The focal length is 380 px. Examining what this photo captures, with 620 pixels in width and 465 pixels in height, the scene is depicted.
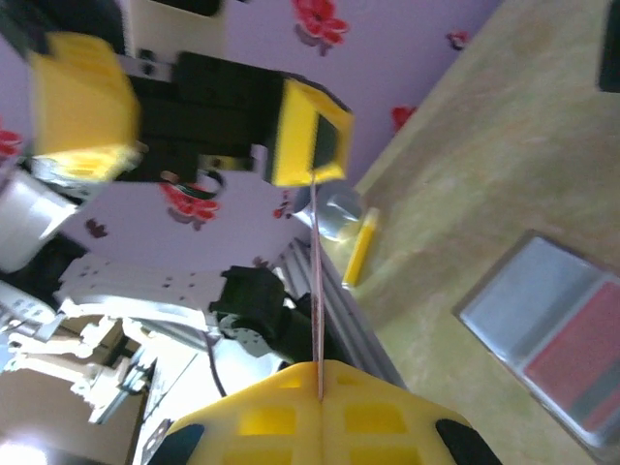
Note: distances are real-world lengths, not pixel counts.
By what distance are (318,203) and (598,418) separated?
1.292ft

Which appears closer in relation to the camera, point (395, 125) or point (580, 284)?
point (580, 284)

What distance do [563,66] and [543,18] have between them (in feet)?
0.433

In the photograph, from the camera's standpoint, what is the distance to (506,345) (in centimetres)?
28.8

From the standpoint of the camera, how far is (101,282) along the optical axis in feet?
1.393

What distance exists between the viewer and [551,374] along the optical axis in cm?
25.0

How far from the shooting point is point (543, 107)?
409mm

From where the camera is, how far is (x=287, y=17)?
2.121 feet

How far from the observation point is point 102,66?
13.1 cm

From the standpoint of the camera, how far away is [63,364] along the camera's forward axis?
1.156 metres

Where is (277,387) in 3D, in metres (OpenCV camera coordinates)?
(-0.007, 0.031, 0.077)

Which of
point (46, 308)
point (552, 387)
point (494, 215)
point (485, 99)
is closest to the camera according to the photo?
point (552, 387)

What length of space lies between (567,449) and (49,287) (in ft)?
1.631

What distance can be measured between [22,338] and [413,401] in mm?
990

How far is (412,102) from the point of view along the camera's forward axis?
2.430 feet

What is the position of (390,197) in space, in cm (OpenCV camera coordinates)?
(11.7, -5.4, 56.5)

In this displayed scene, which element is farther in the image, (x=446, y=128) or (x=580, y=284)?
(x=446, y=128)
